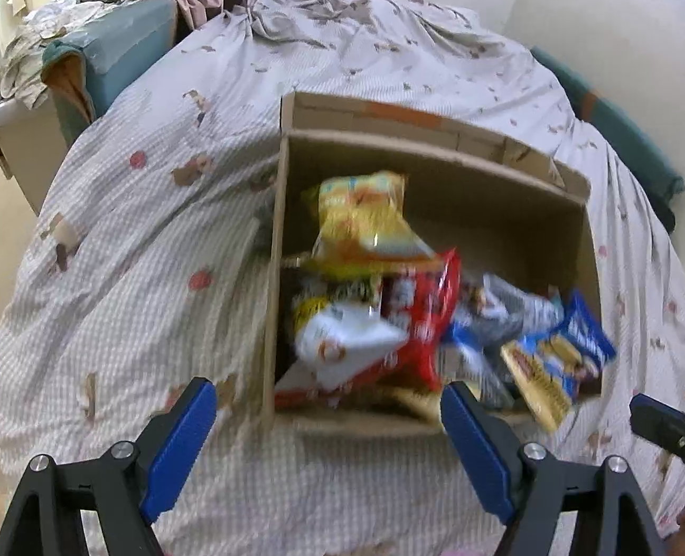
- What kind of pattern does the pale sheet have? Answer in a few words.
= Small checks with scattered brown and red prints
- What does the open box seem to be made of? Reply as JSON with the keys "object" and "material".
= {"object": "open box", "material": "cardboard"}
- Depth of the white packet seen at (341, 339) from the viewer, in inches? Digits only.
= 6.8
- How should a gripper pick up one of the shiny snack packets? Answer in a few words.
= Grip gently, without crushing the contents
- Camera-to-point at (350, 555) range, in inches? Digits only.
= 7.0
